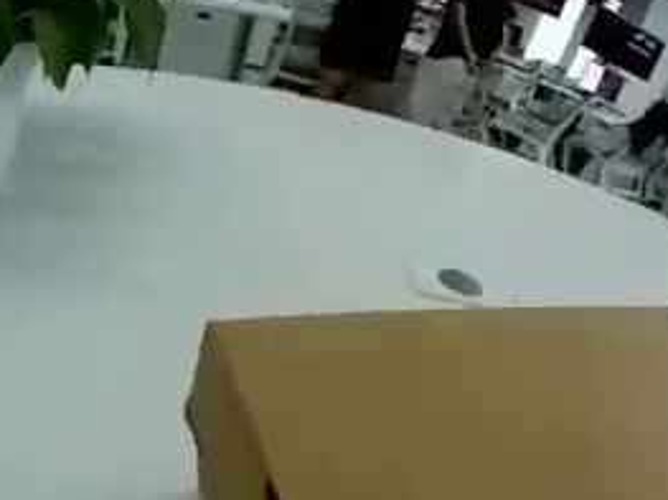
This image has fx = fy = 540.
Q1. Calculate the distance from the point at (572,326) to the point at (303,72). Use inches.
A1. They're about 114.3 inches apart.

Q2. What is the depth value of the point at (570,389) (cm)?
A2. Depth: 17.1 centimeters.

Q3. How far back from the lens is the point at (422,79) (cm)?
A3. It's about 271.9 centimeters away.

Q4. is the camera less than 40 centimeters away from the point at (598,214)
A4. No

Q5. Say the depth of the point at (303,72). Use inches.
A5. Its depth is about 114.4 inches.

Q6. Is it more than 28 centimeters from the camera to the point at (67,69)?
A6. Yes

